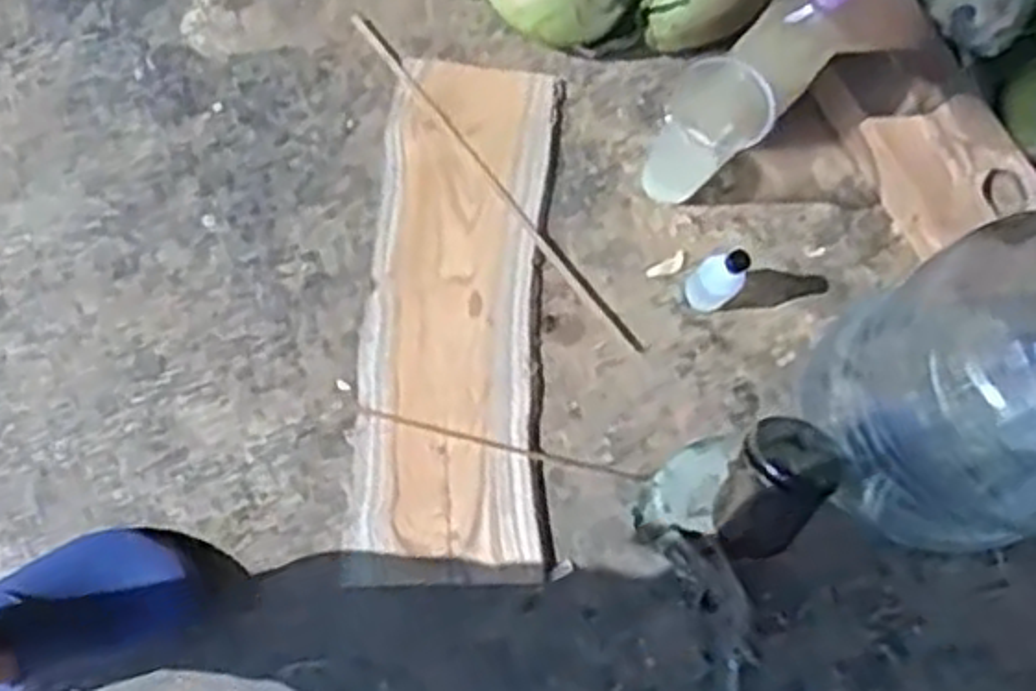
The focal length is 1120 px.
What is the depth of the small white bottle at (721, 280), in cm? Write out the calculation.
Endpoints: (689, 306), (747, 252)
Physical span: about 7.6 cm
Apparent span = sqrt((747 - 689)^2 + (306 - 252)^2) = 79 px
Distance = focal length * physical span / apparent span = 1120 * 7.6 / 79 = 107.7 cm
